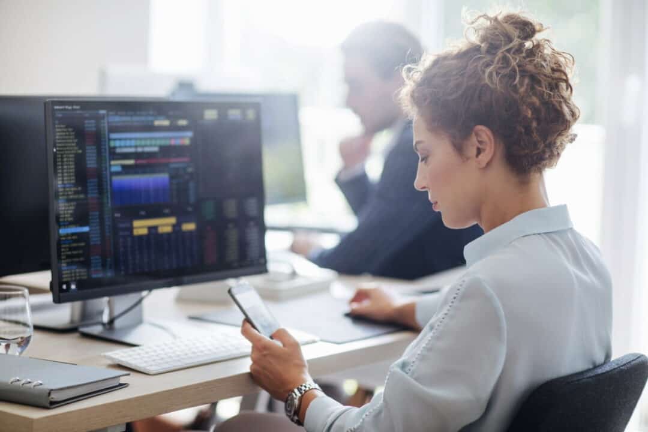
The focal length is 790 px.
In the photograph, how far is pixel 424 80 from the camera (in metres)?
1.20

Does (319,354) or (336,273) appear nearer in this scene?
(319,354)

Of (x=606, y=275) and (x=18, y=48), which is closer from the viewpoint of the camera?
(x=606, y=275)

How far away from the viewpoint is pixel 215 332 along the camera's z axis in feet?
5.36

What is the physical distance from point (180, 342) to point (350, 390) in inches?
43.8

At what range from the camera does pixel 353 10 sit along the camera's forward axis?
389cm

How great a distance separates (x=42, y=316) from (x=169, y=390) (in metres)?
0.59

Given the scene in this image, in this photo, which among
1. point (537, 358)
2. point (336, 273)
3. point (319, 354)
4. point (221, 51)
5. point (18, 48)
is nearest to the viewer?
point (537, 358)

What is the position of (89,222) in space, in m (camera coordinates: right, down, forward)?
(-0.44, 0.01, 1.49)

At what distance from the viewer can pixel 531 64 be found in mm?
1134

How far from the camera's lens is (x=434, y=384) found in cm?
103

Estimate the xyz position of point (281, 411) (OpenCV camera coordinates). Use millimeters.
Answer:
(-134, 613, 2469)

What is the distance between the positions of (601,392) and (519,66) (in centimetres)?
46

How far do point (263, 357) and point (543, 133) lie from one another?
1.99ft

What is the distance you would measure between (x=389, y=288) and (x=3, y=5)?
2394 millimetres

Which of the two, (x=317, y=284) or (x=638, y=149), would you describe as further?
(x=638, y=149)

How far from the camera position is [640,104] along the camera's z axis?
2602mm

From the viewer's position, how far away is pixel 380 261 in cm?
240

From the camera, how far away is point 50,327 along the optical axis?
1.61 m

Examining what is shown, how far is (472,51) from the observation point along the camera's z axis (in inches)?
45.8

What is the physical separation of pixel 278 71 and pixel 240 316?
2.60 meters

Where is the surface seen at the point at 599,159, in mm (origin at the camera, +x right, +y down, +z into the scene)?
(986, -201, 2820)

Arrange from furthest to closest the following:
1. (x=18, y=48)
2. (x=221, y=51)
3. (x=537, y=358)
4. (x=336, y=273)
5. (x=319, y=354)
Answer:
1. (x=221, y=51)
2. (x=18, y=48)
3. (x=336, y=273)
4. (x=319, y=354)
5. (x=537, y=358)
